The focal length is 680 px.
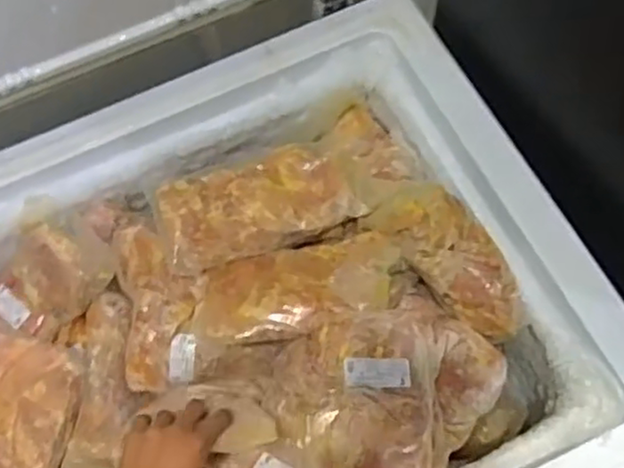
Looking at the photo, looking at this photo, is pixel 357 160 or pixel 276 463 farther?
pixel 357 160

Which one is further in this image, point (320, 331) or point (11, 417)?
point (11, 417)

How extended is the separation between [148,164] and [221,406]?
1.187 ft

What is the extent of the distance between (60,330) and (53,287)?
0.196ft

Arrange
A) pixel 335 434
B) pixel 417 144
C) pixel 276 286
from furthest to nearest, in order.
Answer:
1. pixel 417 144
2. pixel 276 286
3. pixel 335 434

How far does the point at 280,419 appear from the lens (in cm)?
75.0

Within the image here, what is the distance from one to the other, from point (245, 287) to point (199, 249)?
0.073m

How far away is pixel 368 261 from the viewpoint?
831mm

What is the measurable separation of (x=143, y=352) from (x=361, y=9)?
546 millimetres

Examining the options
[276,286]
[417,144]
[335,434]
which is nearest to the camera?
[335,434]

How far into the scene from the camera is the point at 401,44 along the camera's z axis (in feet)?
2.952

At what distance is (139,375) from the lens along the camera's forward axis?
83.5cm

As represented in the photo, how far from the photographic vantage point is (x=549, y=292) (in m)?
0.786

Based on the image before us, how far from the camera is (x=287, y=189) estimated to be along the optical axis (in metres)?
0.873

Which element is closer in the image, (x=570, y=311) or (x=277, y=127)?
(x=570, y=311)

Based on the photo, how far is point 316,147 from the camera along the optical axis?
0.908 metres

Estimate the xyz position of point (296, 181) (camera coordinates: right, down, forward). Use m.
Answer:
(-0.020, -0.069, 0.875)

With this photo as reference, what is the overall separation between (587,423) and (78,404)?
1.971ft

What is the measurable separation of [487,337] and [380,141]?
1.023 feet

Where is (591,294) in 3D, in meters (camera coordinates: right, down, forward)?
(0.308, 0.066, 0.761)

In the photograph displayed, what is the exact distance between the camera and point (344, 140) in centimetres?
92.9

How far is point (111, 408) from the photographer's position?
2.719 feet

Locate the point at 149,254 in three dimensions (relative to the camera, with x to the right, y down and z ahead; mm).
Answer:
(-220, 27, 907)
